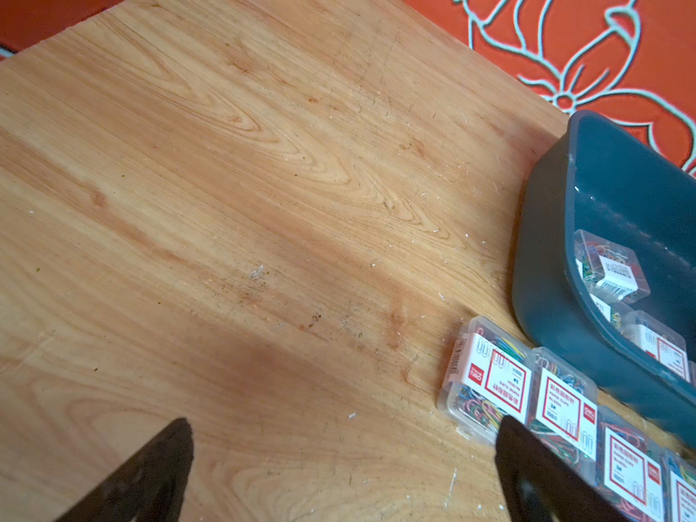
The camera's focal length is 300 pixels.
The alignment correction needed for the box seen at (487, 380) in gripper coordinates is 9.3 centimetres right and 6.4 centimetres down.
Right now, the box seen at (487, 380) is 13.9 centimetres from the gripper tips.
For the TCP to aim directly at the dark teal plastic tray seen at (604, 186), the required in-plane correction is 29.5 centimetres right and 0.4 centimetres up.
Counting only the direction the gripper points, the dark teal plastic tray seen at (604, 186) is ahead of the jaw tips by 27.9 centimetres.
